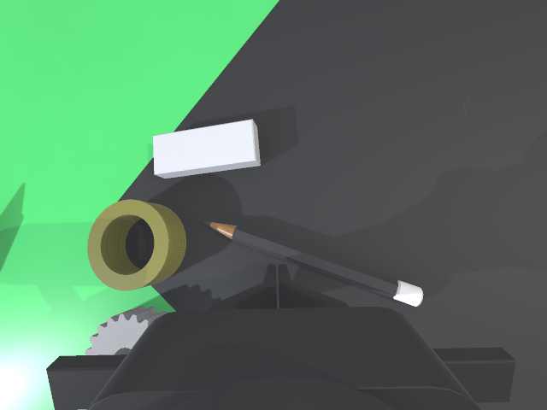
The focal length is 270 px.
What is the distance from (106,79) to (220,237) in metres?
0.136

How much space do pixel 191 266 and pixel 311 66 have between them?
136 millimetres

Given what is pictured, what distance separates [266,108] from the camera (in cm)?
15.8

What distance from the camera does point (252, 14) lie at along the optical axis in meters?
0.168

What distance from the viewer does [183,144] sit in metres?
0.151

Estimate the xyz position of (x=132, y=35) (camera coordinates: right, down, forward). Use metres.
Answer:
(-0.096, -0.115, 0.182)

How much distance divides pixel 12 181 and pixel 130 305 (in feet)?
0.408

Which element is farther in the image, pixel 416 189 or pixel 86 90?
pixel 86 90

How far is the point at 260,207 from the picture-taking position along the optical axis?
152 millimetres

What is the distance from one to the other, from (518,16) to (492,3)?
0.048ft

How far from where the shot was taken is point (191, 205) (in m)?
0.159

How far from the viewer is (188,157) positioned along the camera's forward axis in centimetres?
14.9

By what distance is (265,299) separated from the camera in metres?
0.112

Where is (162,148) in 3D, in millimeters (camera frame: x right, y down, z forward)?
(-63, -32, 153)

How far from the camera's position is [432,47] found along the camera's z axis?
0.146 metres

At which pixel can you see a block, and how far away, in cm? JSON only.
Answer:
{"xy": [206, 149], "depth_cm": 14.8}

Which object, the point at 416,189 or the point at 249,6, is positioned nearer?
the point at 416,189

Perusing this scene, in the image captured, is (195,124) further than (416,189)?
Yes
